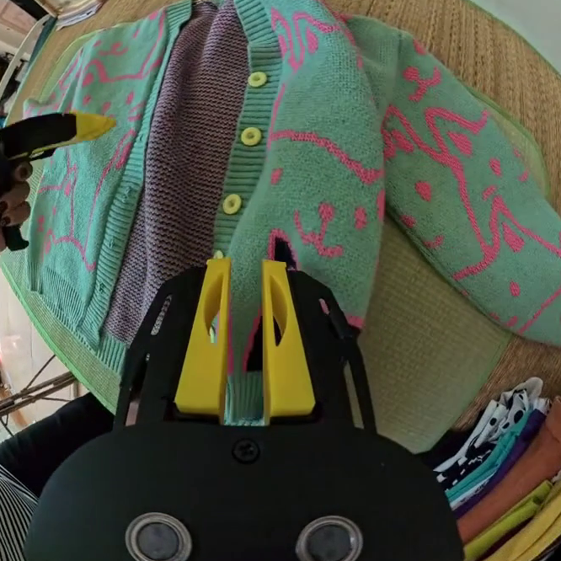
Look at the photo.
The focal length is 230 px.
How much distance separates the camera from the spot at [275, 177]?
Maybe 17.9 cm.
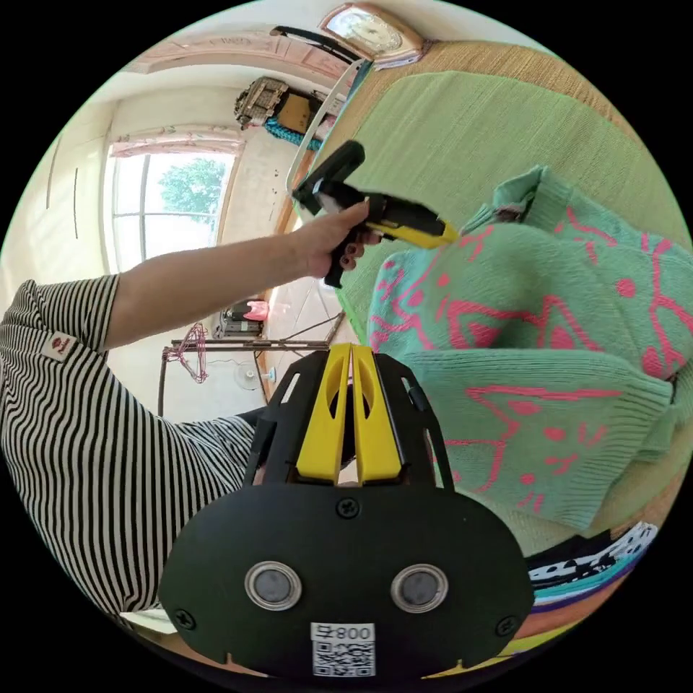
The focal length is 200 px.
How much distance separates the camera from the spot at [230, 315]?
Maybe 323.8 cm.
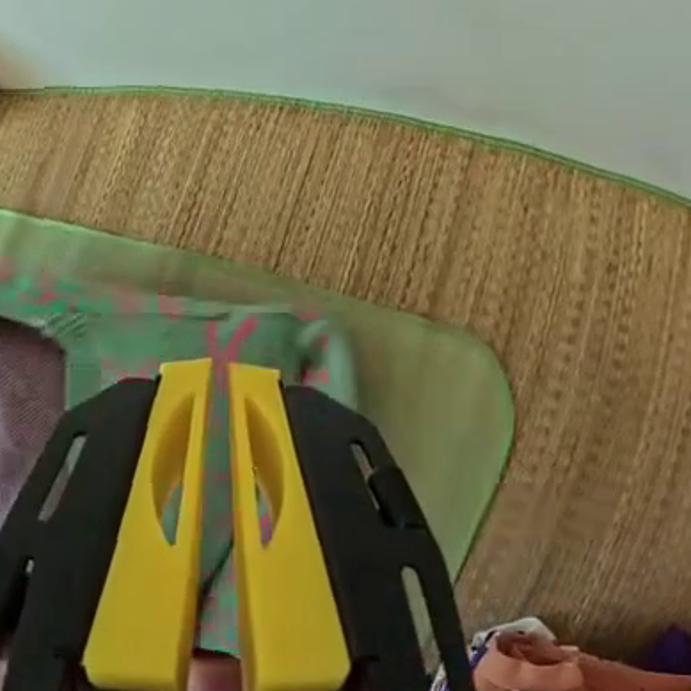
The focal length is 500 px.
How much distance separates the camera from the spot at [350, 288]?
Maybe 59.5 cm.
